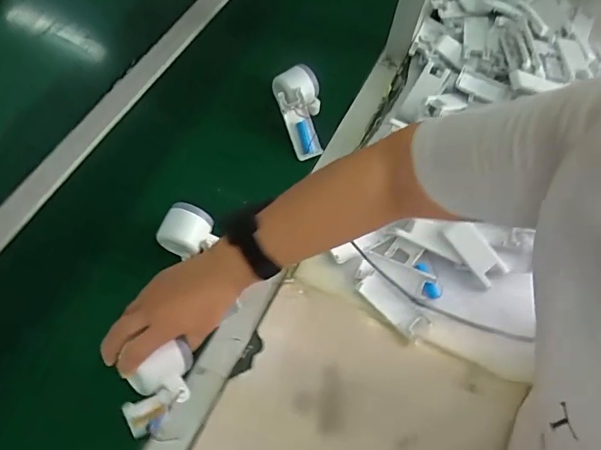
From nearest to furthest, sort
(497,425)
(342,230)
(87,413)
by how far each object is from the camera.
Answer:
1. (342,230)
2. (497,425)
3. (87,413)

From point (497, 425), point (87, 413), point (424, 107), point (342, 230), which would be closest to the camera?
point (342, 230)

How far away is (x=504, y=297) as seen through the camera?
0.621 m

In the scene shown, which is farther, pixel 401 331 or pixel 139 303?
pixel 401 331

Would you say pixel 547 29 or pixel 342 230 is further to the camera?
pixel 547 29

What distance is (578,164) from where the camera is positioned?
251mm

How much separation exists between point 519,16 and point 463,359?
56.8 centimetres

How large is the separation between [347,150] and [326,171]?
0.974ft

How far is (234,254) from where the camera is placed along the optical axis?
0.447m

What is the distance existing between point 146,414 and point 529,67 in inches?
27.16

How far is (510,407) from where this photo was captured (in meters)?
0.560

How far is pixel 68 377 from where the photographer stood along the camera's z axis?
605mm

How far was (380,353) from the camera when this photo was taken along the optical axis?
580 millimetres

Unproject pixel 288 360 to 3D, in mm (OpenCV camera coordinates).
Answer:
(-15, 168, 573)

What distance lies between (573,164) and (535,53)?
0.566 m

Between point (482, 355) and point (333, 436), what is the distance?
0.213 metres

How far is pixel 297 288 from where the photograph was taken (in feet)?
1.993

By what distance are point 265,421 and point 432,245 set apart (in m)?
0.308

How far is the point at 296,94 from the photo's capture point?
69.4 centimetres

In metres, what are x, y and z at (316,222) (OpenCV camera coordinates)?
(0.015, -0.002, 0.429)

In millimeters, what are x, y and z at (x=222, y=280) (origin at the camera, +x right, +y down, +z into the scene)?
(-76, 54, 450)

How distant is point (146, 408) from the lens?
427 millimetres

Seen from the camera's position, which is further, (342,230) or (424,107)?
(424,107)
